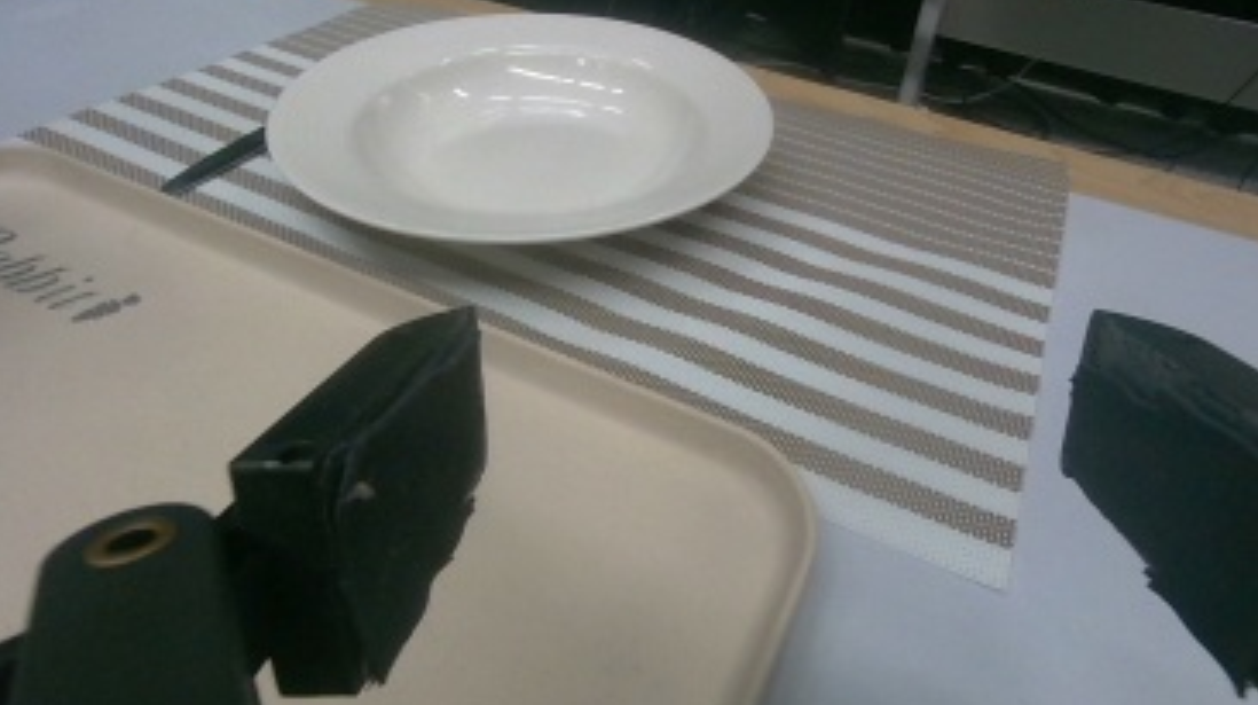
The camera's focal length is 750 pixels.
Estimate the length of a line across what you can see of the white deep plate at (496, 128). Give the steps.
Real size ≈ 20.6 cm
Edges: (269, 128), (771, 128)
Apparent size = 771 - 269 = 502 px
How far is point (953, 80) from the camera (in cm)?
198.2
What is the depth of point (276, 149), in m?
0.284
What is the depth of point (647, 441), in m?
0.231
